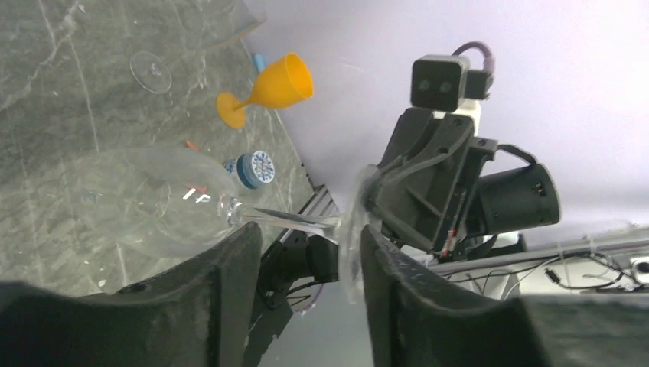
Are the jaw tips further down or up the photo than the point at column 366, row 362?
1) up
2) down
1) up
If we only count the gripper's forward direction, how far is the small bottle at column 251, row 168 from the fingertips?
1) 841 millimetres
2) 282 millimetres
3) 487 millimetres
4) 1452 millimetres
2) 282 millimetres
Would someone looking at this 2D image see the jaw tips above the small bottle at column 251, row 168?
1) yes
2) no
2) no
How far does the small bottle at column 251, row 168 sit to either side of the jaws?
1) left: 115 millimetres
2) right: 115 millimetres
1) left: 115 millimetres
